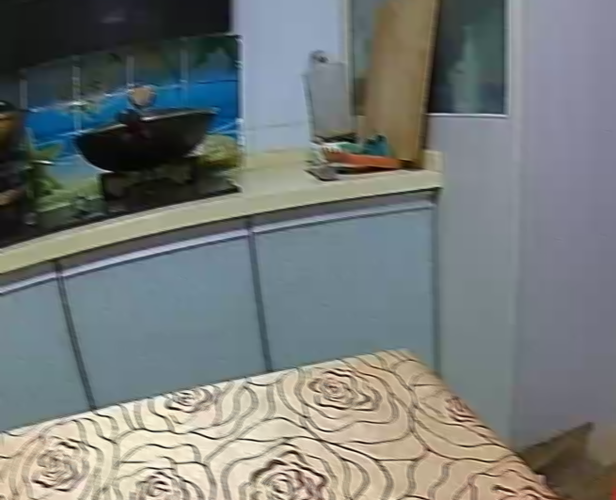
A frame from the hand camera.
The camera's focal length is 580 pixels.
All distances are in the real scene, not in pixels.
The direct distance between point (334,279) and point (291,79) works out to 0.71 m.
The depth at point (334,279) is 1.15 m.
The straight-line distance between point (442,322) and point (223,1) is 0.98 m.
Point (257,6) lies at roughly 1.52 m from the camera.
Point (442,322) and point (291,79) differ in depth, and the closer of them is point (442,322).
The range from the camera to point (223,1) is 1.39 m.
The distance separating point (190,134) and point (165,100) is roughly 0.35 m.
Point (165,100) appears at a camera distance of 1.51 m.
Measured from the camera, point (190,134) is 1.24 m away.
